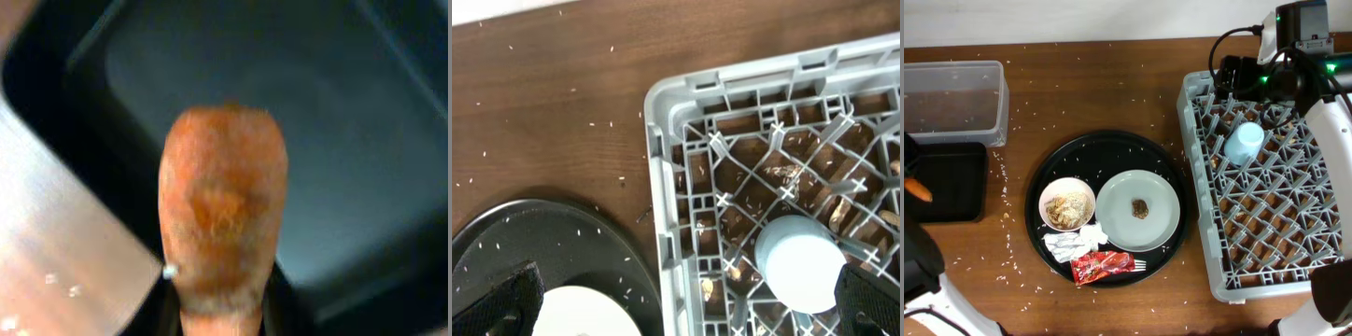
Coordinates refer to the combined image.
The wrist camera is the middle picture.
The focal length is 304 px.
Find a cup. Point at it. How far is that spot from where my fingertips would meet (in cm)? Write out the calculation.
Where the fingertips would meet: pixel (683, 279), depth ~ 9.5 cm
Cup: pixel (799, 261), depth ~ 21.7 cm
Ahead = object depth - fingertip depth = 21.7 - 9.5 = 12.2 cm
Right of the fingertips ~ 8.3 cm
Down from the fingertips ~ 3.3 cm
Straight-line distance = sqrt(ahead**2 + right**2 + down**2) = sqrt(12.2**2 + 8.3**2 + 3.3**2) = 15.1 cm
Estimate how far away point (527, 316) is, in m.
0.089
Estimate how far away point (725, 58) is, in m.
0.367
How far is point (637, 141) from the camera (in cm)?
38.1
